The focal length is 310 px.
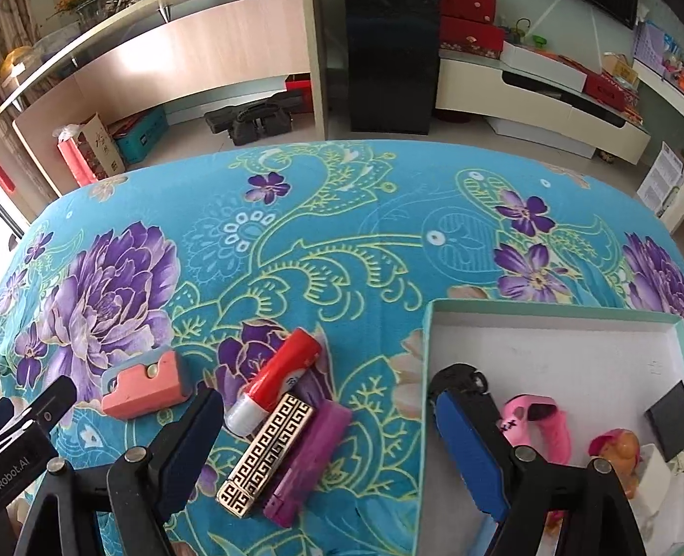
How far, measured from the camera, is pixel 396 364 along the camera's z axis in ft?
0.602

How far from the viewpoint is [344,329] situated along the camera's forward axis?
199 mm

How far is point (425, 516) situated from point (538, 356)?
130 mm

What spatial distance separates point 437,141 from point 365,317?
113.8 cm

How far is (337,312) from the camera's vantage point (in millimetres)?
206

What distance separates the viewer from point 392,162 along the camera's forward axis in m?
0.287

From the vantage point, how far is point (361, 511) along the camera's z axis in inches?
5.21

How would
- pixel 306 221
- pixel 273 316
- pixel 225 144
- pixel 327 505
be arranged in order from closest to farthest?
pixel 327 505
pixel 273 316
pixel 306 221
pixel 225 144

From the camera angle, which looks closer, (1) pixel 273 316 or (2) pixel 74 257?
(1) pixel 273 316

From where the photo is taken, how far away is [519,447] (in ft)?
0.227

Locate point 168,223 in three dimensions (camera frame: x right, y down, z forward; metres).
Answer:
(-0.169, -0.057, 0.262)

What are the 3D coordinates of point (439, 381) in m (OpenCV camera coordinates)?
(0.053, 0.055, 0.151)

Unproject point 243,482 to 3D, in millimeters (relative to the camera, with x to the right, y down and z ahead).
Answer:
(-53, 110, 132)

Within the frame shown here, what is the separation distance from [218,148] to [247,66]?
0.387 meters

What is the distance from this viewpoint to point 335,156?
0.960ft

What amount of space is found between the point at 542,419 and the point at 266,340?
0.617 feet

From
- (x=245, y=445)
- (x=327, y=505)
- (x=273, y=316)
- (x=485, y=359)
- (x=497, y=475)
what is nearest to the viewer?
(x=497, y=475)

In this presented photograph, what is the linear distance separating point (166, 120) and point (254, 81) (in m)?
0.546

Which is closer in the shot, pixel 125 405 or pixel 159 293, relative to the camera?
pixel 125 405

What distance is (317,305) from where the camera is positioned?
0.209 meters

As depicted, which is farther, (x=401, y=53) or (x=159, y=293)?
(x=401, y=53)

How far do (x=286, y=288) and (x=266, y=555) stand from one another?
0.180 m

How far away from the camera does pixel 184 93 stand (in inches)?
42.23
